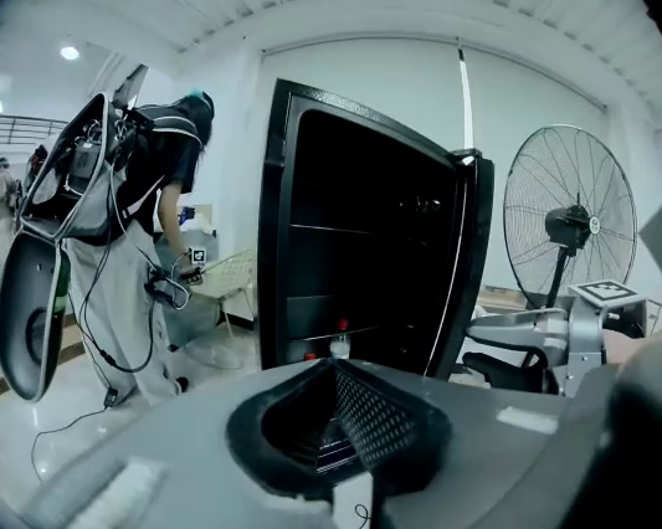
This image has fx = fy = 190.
Give me the range from the camera to pixel (478, 181). A rough figure will do.
Roughly 0.3 m.
Give me the range from the camera to pixel (235, 245). A rough figure will do.
Roughly 1.5 m.
Based on this photo, what's the distance between pixel (256, 165) and pixel (369, 232)? A rough figure will do.
Roughly 1.4 m.
Find the distance between pixel (217, 145) and the camera. A rough figure will do.
Roughly 1.2 m.
does the camera sit more than 0.69 m from pixel (256, 165)
Yes.
Camera distance of pixel (369, 232)? A rough figure will do.
Roughly 0.4 m.
